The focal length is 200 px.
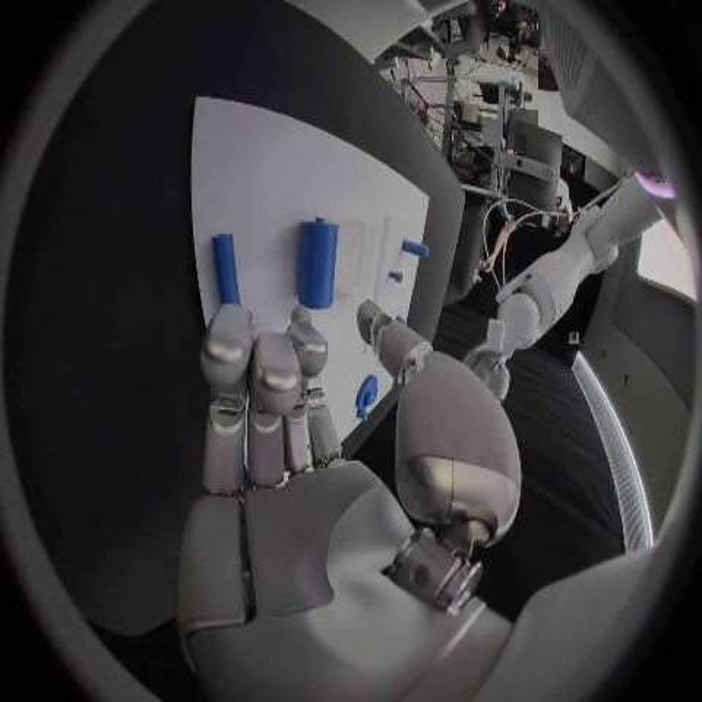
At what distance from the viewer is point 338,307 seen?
23.0cm

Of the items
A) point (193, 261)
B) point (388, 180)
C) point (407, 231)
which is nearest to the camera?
point (193, 261)

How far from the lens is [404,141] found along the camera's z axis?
0.695ft

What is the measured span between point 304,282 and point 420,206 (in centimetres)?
27.5

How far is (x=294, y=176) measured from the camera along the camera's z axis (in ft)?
0.428

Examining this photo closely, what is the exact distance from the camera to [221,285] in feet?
0.358

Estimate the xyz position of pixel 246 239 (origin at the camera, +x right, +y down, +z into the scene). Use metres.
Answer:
(-0.072, -0.064, 0.123)

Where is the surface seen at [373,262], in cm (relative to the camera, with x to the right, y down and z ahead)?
(3.7, -9.3, 25.0)

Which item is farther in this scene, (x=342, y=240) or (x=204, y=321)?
(x=342, y=240)

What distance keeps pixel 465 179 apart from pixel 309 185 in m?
1.383

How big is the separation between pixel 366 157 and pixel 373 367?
27.9cm

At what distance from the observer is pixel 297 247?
16.0 cm

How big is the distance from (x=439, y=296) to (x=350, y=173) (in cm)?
57.0

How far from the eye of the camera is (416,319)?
500 mm

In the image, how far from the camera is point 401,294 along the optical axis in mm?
360

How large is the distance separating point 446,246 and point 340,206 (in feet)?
1.601

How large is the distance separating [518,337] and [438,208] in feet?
0.929

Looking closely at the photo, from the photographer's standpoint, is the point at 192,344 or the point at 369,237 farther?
the point at 369,237

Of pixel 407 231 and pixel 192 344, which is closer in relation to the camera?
pixel 192 344

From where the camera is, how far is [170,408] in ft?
0.387

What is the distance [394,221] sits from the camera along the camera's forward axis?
253mm

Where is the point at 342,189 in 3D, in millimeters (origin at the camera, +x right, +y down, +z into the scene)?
(-3, -127, 170)

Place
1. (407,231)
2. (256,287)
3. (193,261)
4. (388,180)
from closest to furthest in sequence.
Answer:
(193,261)
(256,287)
(388,180)
(407,231)
